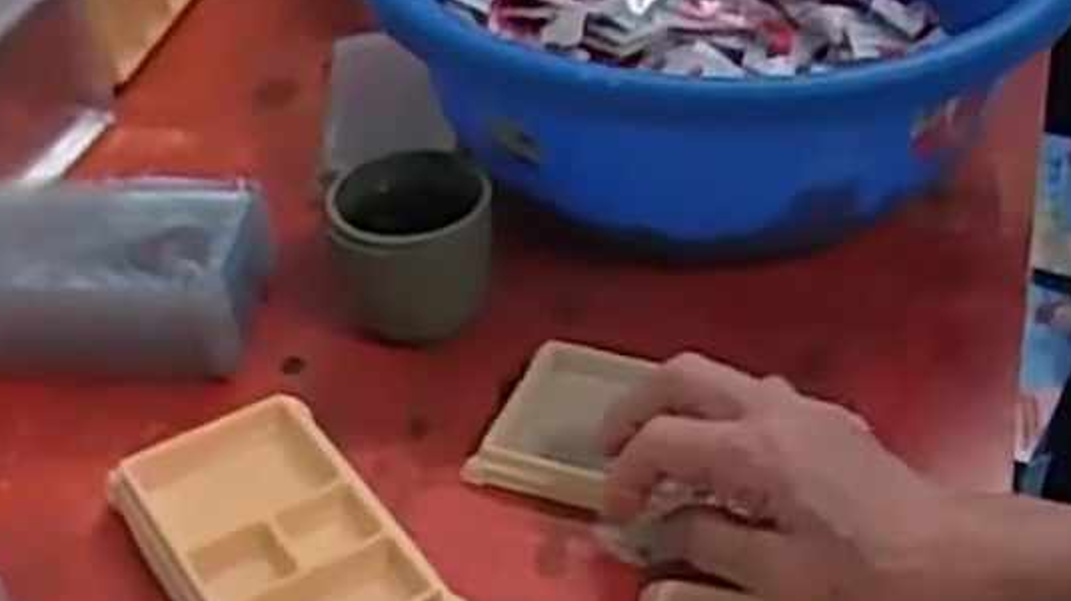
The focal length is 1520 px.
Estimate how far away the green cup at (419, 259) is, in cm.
63.6
